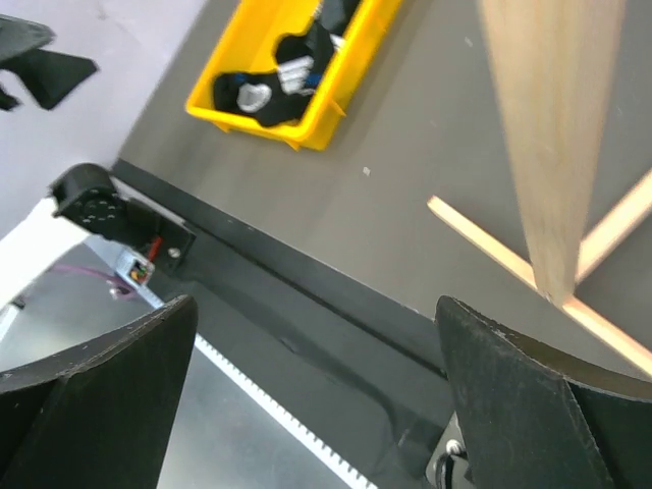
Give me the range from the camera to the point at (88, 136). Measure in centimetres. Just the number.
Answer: 78.3
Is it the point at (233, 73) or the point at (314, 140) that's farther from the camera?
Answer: point at (233, 73)
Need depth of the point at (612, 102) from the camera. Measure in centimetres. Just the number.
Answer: 35.5
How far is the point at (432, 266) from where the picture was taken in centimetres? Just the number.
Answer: 39.1
